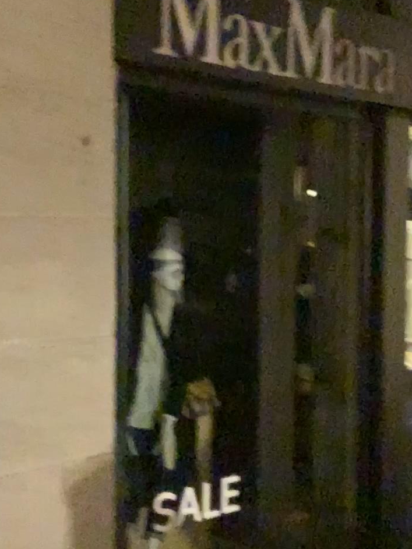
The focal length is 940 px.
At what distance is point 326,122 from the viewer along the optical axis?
4.94 metres

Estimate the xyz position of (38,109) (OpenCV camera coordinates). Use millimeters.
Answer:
(-586, -577, 3233)

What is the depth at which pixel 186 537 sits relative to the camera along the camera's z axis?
454 cm

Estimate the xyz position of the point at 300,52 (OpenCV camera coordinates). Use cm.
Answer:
(44, -104, 440)

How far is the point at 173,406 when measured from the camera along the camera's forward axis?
16.2 feet

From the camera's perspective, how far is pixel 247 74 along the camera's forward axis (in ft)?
13.7

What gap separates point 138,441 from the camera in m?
4.58

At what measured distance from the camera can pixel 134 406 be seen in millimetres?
4766

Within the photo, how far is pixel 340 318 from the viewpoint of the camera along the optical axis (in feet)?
16.5

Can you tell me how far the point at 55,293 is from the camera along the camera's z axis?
3.34 m

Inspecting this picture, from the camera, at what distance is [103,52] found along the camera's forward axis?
3452 mm
